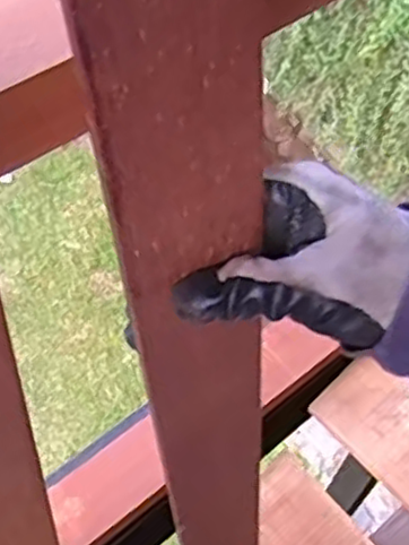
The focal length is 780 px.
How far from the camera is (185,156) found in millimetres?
283

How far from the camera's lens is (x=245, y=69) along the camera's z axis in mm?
265

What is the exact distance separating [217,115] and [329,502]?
2.156 feet

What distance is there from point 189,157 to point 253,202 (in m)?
0.050

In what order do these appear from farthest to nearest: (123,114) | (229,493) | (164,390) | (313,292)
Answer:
(229,493), (164,390), (313,292), (123,114)

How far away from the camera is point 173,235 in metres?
0.310

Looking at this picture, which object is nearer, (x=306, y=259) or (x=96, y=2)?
(x=96, y=2)

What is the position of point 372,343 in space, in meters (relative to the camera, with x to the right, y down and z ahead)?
(0.071, 0.030, 0.340)

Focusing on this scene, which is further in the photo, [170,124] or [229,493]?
[229,493]

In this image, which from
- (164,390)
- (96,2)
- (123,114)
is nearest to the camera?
(96,2)

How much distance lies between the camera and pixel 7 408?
41.2 cm

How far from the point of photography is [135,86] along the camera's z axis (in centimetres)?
24.6

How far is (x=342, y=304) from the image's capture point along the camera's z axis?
1.076ft

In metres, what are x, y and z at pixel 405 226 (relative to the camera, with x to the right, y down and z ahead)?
(0.085, -0.020, 0.338)

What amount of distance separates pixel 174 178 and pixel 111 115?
0.150 feet

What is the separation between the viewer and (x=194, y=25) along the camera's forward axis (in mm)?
241

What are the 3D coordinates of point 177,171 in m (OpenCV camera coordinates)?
(-0.010, -0.037, 0.287)

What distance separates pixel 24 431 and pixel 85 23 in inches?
11.46

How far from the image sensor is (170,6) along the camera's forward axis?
0.231 meters

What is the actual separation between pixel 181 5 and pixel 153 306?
0.464ft

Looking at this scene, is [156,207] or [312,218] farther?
[312,218]

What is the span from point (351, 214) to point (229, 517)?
31.9 centimetres

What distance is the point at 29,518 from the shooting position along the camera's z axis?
0.551 m
